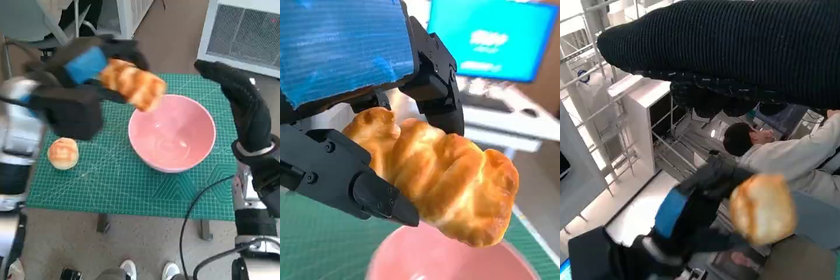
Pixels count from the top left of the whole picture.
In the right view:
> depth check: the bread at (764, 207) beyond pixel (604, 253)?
no
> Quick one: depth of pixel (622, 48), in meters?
0.091 meters
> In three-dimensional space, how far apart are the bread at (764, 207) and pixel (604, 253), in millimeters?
152 millimeters
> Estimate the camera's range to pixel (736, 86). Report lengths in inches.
3.2 inches
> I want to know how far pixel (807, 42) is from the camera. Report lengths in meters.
0.068 meters
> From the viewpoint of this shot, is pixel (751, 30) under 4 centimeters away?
no
